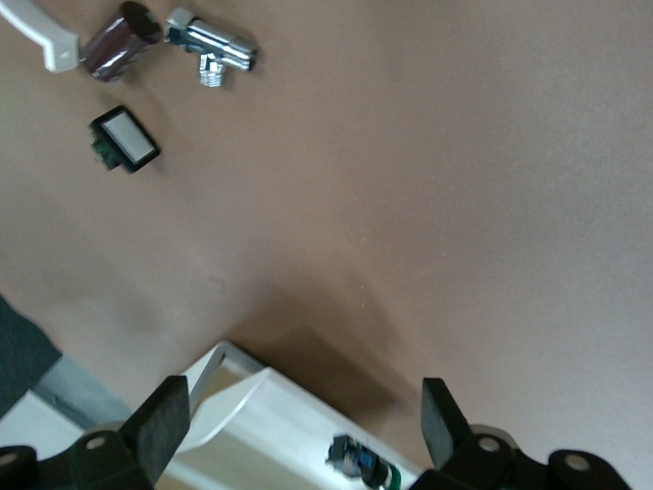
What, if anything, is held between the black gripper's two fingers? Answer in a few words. Nothing
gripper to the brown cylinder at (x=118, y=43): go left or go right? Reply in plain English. Should be left.
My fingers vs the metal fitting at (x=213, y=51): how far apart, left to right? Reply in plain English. Estimate: 6.7 cm left.
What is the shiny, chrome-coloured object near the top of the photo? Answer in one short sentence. It is a metal plumbing fitting that looks like a small valve.
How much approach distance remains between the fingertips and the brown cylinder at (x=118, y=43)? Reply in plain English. That'd be 12.6 cm.
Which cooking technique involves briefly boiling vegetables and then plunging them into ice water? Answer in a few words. Blanching
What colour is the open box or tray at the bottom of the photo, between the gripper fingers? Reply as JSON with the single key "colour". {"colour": "white"}
